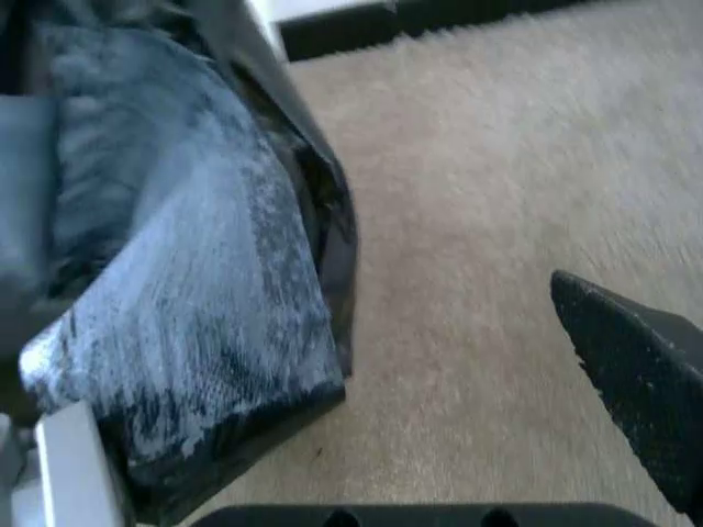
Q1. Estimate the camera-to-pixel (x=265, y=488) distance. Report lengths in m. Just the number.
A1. 0.317

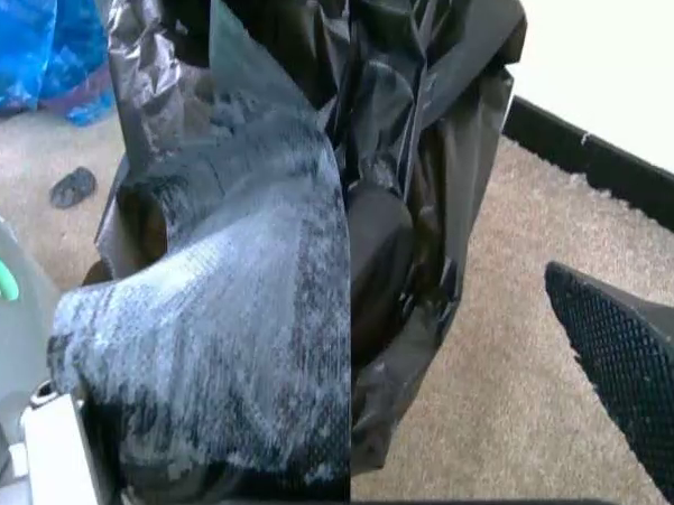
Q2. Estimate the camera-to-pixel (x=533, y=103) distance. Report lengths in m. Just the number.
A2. 0.539

